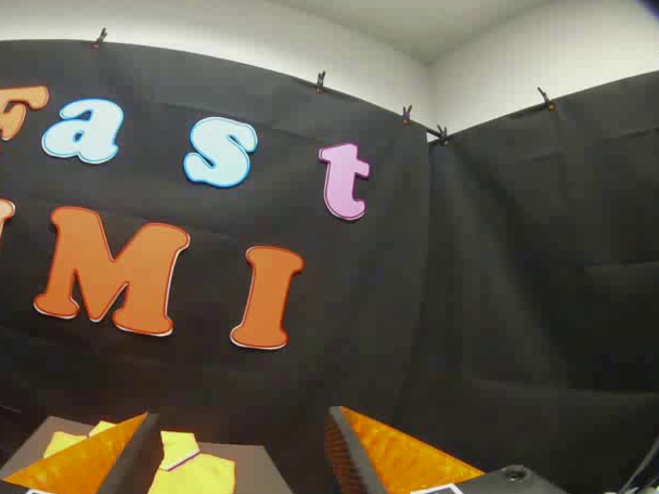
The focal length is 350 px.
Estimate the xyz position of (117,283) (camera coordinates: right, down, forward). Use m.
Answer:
(-0.547, 0.104, 0.803)

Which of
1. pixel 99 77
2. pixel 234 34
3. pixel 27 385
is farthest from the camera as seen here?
pixel 234 34

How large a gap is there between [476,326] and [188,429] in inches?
37.23

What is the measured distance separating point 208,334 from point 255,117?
810 mm

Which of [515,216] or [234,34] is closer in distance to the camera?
[515,216]

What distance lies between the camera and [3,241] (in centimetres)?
66.3

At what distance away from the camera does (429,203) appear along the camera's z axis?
1.390 meters

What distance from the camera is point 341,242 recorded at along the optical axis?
114.5 centimetres

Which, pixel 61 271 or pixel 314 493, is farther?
pixel 314 493

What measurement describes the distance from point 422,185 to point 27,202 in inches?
53.92

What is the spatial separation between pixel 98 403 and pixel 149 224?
0.594 meters

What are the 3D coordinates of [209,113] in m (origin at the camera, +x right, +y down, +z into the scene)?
(-0.363, -0.509, 1.036)

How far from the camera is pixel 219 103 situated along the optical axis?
41.72 inches

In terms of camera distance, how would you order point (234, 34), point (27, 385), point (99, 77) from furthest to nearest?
1. point (234, 34)
2. point (99, 77)
3. point (27, 385)

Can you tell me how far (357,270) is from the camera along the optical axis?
3.775ft

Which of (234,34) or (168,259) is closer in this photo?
(168,259)

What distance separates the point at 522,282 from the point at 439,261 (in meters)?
0.349

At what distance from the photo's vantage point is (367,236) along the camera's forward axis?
3.931 feet

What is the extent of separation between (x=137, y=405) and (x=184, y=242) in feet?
1.787

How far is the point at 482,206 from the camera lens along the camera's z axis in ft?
3.928

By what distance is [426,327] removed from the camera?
1.203 metres

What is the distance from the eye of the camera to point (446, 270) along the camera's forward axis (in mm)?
1230

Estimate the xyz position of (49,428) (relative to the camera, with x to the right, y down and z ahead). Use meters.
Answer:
(-0.426, 0.332, 0.358)
